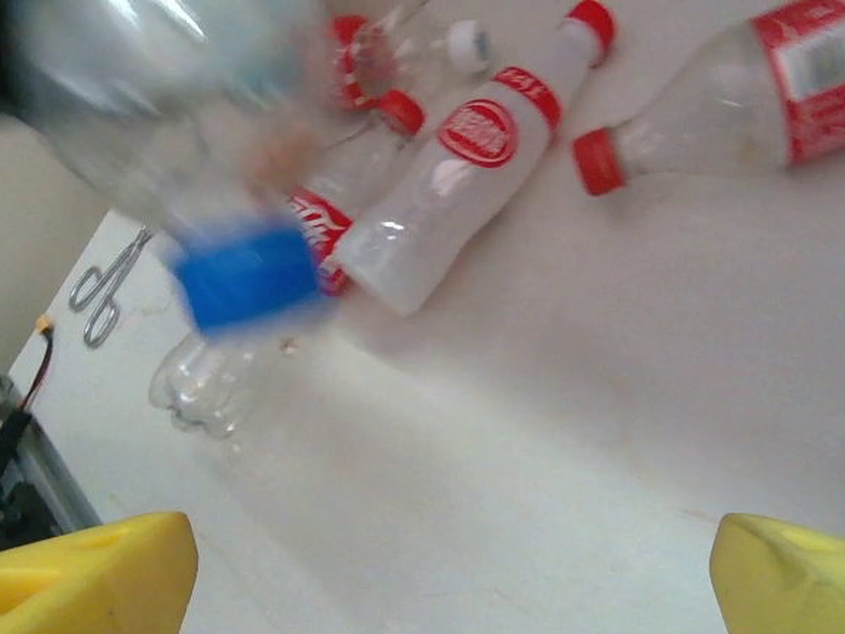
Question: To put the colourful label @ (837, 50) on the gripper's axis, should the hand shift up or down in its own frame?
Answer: Up.

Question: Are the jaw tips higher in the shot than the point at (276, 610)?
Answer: Yes.

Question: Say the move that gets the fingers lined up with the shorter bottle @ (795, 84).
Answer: Right: 12.9 centimetres / up: 6.5 centimetres.

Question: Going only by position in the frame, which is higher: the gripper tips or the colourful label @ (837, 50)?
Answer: The colourful label @ (837, 50).

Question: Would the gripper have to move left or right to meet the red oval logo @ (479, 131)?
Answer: Right.

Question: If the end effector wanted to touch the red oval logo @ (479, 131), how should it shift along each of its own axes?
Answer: Right: 1.3 centimetres / up: 4.0 centimetres / forward: 23.3 centimetres.

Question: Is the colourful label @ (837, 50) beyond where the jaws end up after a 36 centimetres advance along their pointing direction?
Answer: No.

